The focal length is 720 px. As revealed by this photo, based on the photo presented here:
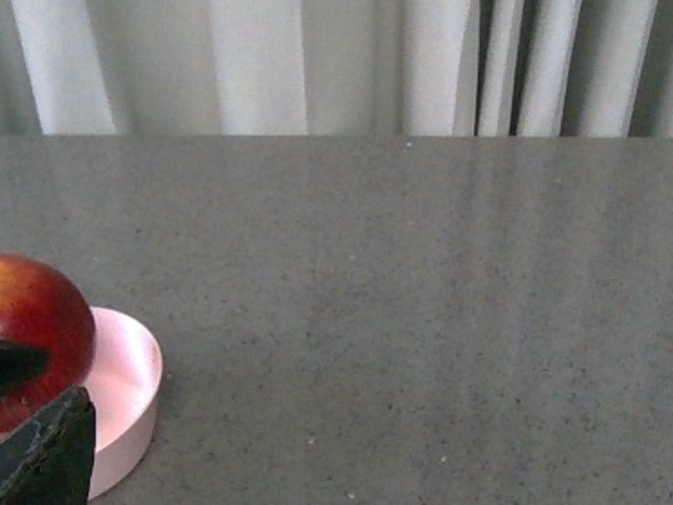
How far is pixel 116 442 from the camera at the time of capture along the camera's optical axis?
345mm

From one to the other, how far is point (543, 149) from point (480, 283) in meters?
0.242

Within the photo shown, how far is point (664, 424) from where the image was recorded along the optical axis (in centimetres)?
40.3

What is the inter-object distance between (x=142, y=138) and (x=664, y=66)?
0.509 metres

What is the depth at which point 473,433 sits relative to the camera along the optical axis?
399 millimetres

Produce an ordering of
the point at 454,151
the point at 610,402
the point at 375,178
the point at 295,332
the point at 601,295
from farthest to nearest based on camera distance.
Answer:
the point at 454,151 > the point at 375,178 > the point at 601,295 > the point at 295,332 > the point at 610,402

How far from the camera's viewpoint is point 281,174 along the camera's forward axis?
0.648m

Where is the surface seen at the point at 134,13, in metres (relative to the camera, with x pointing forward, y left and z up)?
(0.675, 0.190, 0.225)

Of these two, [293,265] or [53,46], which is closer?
[293,265]

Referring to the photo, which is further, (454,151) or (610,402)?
(454,151)

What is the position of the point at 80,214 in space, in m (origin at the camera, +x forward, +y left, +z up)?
(0.592, 0.211, 0.031)

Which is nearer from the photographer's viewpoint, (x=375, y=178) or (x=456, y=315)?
(x=456, y=315)

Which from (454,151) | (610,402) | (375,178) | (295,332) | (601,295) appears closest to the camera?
(610,402)

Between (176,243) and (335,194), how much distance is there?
0.474ft

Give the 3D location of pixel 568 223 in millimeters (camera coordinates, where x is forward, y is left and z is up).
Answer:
(581, -187, 23)

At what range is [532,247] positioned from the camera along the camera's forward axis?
0.552 metres

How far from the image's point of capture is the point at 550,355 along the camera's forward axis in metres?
0.450

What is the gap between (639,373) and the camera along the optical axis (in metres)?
0.437

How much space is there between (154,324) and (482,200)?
0.964 ft

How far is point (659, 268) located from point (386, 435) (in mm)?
261

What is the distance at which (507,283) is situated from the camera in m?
0.514

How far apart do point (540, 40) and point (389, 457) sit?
428 mm

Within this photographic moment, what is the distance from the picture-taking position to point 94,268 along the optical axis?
20.73 inches
